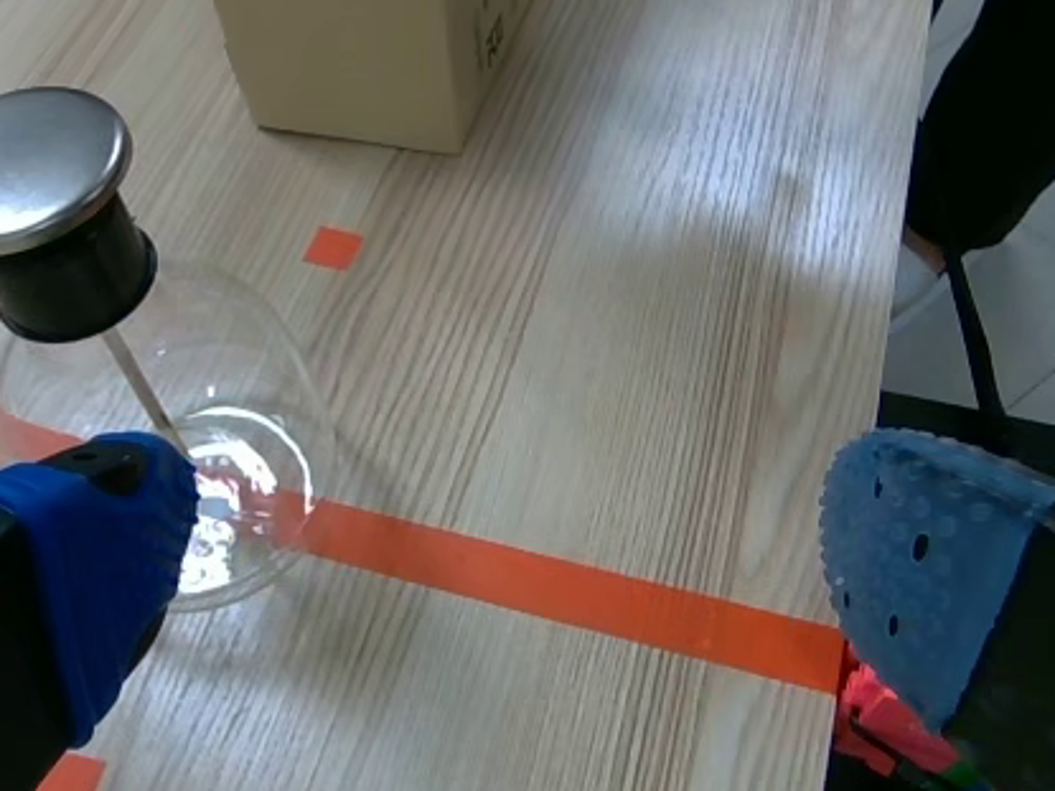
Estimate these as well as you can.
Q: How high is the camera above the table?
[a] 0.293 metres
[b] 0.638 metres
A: [a] 0.293 metres
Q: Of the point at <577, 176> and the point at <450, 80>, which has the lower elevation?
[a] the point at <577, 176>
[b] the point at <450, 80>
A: [a] the point at <577, 176>
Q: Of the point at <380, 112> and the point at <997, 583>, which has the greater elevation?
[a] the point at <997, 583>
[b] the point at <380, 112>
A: [a] the point at <997, 583>
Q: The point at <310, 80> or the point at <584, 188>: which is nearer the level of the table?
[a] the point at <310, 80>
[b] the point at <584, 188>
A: [b] the point at <584, 188>
